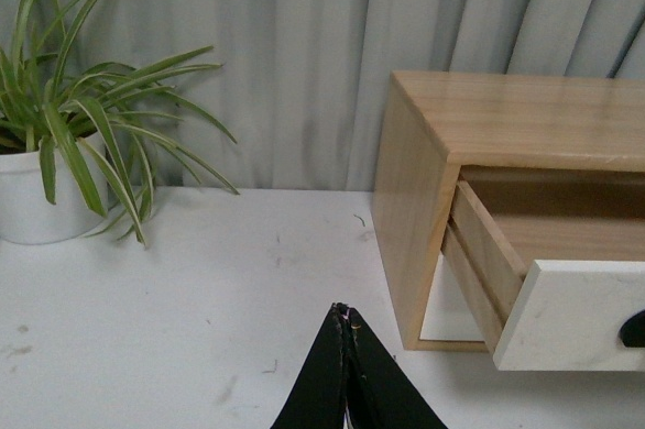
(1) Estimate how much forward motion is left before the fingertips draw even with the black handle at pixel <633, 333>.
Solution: about 104 millimetres
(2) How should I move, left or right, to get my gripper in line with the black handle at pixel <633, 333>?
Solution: right
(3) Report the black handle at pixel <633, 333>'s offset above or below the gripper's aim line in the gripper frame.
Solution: down by 114 millimetres
